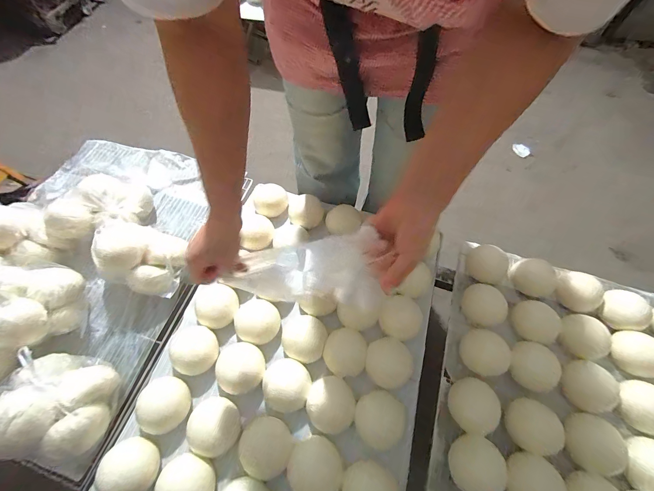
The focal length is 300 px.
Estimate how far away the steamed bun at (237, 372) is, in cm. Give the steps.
Edge pixels: (240, 342), (240, 395)
Real size ≈ 10.1 cm
Size in pixels = 395 − 342 = 53 px
Distance = focal length × real size ÷ size in pixels = 300 × 10.1 ÷ 53 = 57.2 cm
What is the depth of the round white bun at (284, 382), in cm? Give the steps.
Edge pixels: (286, 358), (286, 413)
Real size ≈ 10.4 cm
Size in pixels = 413 − 358 = 55 px
Distance = focal length × real size ÷ size in pixels = 300 × 10.4 ÷ 55 = 56.7 cm
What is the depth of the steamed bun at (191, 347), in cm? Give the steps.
Edge pixels: (193, 325), (193, 376)
Real size ≈ 10.1 cm
Size in pixels = 376 − 325 = 51 px
Distance = focal length × real size ÷ size in pixels = 300 × 10.1 ÷ 51 = 59.4 cm
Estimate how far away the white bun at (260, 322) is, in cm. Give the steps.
Edge pixels: (233, 321), (281, 321)
Real size ≈ 9.9 cm
Size in pixels = 281 − 233 = 48 px
Distance = focal length × real size ÷ size in pixels = 300 × 9.9 ÷ 48 = 61.9 cm
